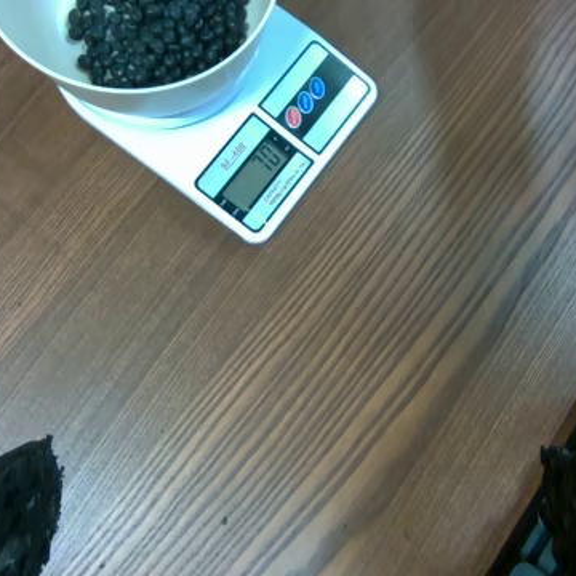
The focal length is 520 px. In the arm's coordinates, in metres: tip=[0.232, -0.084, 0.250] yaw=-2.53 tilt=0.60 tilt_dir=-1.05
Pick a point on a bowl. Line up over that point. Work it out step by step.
Bowl: pixel (143, 96)
Spot straight below the gripper: (284, 393)
Offset right in the image ~ -0.081 m
Offset up in the image ~ 0.160 m
Image right, in the arm's axes = (cos(yaw), sin(yaw)) = (cos(-2.53), sin(-2.53)) = (-0.819, -0.574)
Image up, in the arm's axes = (-sin(yaw), cos(yaw)) = (0.574, -0.819)
Move = offset right * image right + offset up * image up = -0.081 * (-0.819, -0.574) + 0.160 * (0.574, -0.819) = (0.158, -0.085) m
Goal = tip + move = (0.232, -0.084) + (0.158, -0.085) = (0.390, -0.169) m
Length of the move = sqrt(0.158**2 + (-0.085)**2) = 0.179 m
Lined up to begin with (within 0.02 m)? 0.179 >= 0.02, so no
